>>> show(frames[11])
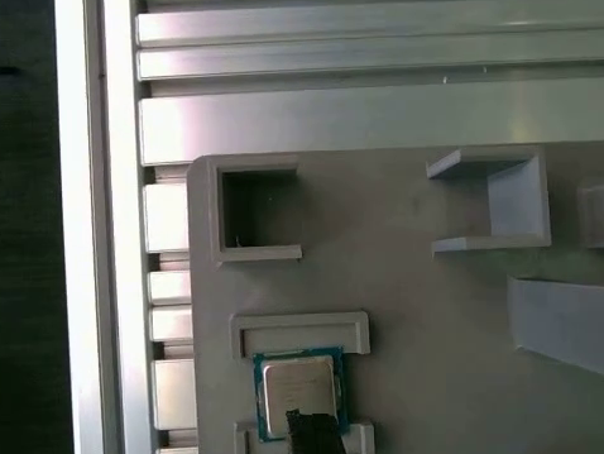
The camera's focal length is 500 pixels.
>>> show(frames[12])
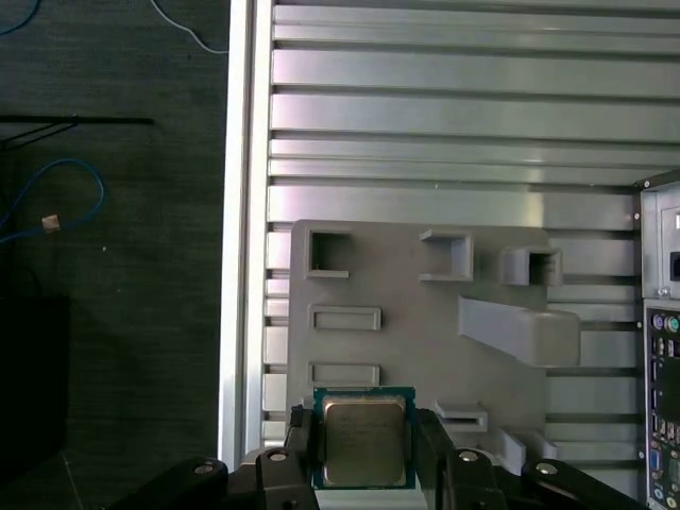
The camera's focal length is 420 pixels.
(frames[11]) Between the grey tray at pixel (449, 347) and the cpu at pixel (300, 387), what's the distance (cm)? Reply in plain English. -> The vector from the grey tray at pixel (449, 347) to the cpu at pixel (300, 387) has a length of 7.0 cm.
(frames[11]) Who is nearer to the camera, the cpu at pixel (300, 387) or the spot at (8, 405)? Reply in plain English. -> Of the cpu at pixel (300, 387) and the spot at (8, 405), the shallower in depth is the cpu at pixel (300, 387).
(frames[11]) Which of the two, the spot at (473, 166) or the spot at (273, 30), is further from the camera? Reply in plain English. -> From the camera's viewpoint, the farther of the spot at (473, 166) and the spot at (273, 30) is the spot at (273, 30).
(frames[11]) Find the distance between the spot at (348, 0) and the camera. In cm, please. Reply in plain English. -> In camera coordinates, the spot at (348, 0) has a depth of 23.7 cm.
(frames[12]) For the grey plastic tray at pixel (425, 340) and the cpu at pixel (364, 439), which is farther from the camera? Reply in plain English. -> In terms of distance to the camera, between the grey plastic tray at pixel (425, 340) and the cpu at pixel (364, 439) the larger belongs to the grey plastic tray.
